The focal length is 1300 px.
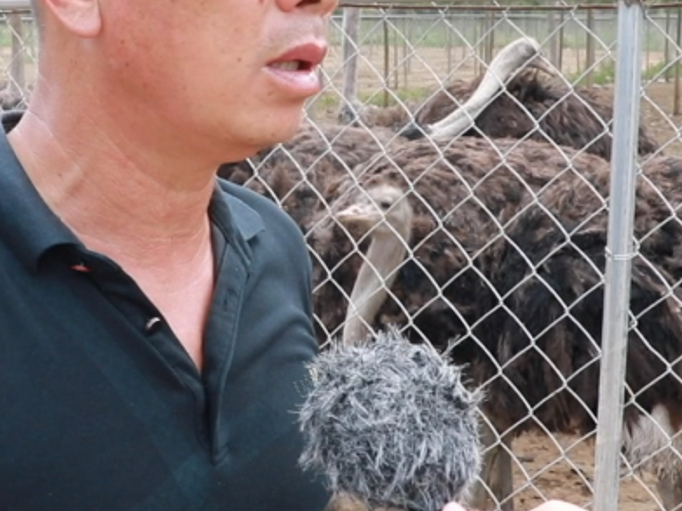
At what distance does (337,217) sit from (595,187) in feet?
2.27

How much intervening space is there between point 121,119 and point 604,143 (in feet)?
14.8

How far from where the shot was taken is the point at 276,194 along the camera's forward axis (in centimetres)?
406

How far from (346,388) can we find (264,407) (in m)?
0.10

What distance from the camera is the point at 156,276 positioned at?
1323 millimetres

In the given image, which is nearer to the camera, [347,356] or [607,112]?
[347,356]

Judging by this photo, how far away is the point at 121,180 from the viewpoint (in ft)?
4.20

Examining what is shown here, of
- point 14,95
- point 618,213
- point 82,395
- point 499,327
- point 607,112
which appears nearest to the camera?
point 82,395

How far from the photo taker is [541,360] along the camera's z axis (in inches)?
128

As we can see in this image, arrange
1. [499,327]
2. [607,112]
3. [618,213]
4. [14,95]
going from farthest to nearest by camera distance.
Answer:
[607,112]
[14,95]
[499,327]
[618,213]

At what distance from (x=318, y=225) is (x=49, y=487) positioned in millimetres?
2528

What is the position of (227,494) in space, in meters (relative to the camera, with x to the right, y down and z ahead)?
(-0.11, 0.23, 1.24)

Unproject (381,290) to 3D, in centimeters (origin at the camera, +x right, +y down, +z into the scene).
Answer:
(10, 9, 323)

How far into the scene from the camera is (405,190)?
3293 millimetres

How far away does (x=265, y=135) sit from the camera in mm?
1210

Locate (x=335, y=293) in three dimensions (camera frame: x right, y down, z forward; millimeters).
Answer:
(-16, 108, 3689)

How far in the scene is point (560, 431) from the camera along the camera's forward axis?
3.35 metres

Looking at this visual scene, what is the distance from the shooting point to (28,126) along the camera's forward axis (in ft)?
4.29

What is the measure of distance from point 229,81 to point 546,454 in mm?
3910

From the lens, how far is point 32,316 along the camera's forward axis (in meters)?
1.15

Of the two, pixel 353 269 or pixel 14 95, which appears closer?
pixel 353 269

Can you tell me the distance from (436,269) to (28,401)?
7.73 ft

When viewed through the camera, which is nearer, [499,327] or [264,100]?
[264,100]
